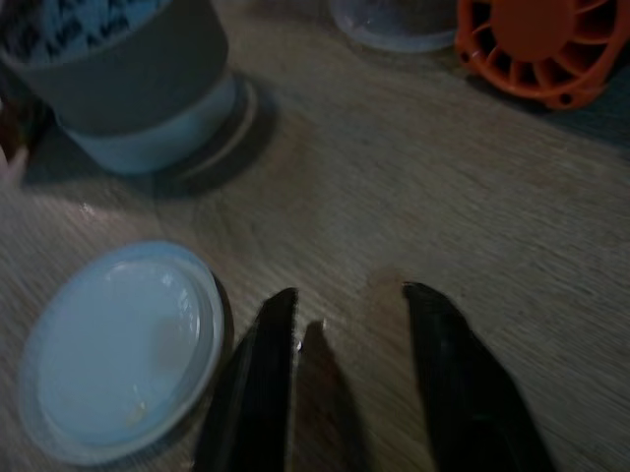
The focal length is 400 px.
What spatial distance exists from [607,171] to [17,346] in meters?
0.219

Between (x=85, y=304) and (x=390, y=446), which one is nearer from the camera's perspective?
(x=390, y=446)

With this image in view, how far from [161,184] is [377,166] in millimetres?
93

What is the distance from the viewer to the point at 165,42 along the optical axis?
145mm

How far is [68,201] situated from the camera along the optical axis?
0.180 meters

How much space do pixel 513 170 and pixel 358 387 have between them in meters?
0.092

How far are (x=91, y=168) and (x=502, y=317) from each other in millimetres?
184

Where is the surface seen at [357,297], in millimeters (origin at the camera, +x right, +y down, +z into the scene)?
(15, 21, 128)

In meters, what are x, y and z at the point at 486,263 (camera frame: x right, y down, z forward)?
(0.055, 0.010, 0.126)

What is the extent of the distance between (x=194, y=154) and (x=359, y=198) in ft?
0.263

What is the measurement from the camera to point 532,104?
0.500 feet

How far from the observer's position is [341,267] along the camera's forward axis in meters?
0.135

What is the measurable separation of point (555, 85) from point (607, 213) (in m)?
0.048

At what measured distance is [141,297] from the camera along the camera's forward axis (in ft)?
0.434

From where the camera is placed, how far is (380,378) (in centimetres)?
11.4

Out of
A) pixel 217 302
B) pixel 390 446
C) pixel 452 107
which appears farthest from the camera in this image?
pixel 452 107

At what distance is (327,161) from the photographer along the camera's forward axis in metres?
0.159

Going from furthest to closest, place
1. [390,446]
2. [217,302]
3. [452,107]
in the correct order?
[452,107]
[217,302]
[390,446]

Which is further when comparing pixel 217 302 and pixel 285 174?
pixel 285 174

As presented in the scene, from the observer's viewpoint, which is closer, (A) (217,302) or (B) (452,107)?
(A) (217,302)

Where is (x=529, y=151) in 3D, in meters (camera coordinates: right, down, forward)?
(0.078, -0.029, 0.142)

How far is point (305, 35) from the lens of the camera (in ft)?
0.672

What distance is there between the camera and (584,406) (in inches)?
3.99
